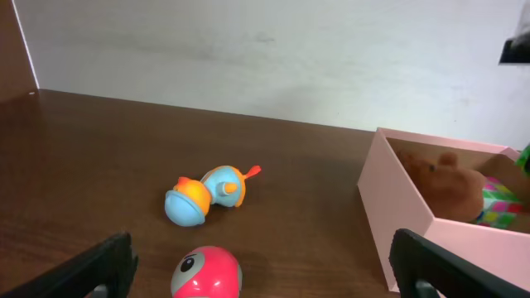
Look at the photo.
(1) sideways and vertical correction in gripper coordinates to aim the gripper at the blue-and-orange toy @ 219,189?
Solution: left by 0.055 m, down by 0.117 m
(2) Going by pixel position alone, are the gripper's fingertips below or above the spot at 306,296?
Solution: above
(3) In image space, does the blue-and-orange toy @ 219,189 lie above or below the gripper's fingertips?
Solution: above
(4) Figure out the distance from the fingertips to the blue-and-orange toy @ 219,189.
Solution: approx. 0.242 m
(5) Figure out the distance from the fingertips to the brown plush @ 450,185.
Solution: approx. 0.322 m
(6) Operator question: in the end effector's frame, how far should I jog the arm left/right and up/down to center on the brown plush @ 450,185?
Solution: right by 0.225 m, down by 0.109 m
